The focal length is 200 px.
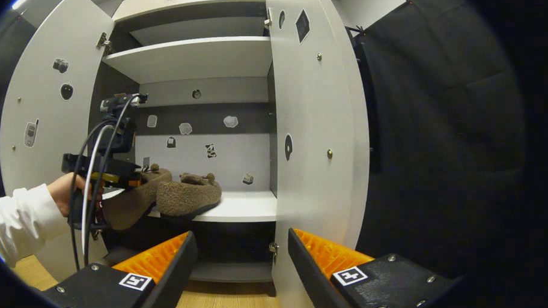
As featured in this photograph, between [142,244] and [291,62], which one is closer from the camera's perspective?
[291,62]

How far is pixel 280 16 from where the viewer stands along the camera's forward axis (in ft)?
0.820

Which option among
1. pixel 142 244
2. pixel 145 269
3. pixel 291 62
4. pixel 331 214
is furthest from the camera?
pixel 142 244

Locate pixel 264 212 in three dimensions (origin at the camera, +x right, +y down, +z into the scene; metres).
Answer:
(-0.017, 0.143, 0.399)

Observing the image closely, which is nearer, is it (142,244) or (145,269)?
(145,269)

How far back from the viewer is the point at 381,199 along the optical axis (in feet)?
2.728

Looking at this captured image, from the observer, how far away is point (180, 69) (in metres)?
0.506

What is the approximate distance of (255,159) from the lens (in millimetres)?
662

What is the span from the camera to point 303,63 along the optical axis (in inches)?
7.82

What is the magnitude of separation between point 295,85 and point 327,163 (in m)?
0.129

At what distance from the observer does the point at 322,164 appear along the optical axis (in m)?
0.173

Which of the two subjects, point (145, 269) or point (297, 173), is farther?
point (297, 173)

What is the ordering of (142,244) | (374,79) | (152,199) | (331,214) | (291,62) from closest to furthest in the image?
(331,214) < (291,62) < (152,199) < (142,244) < (374,79)

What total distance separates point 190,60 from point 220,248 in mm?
638

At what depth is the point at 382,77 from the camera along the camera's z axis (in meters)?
0.832

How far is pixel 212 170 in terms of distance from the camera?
2.093 feet

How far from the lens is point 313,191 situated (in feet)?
0.634

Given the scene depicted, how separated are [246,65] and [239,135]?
10.65 inches

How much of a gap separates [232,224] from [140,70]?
66.4 cm

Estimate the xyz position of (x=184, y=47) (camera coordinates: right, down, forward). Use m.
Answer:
(-0.218, -0.310, 0.381)

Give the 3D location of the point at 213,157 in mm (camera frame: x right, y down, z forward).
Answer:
(-208, 16, 637)

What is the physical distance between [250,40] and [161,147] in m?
0.502

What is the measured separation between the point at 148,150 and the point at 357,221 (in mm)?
692
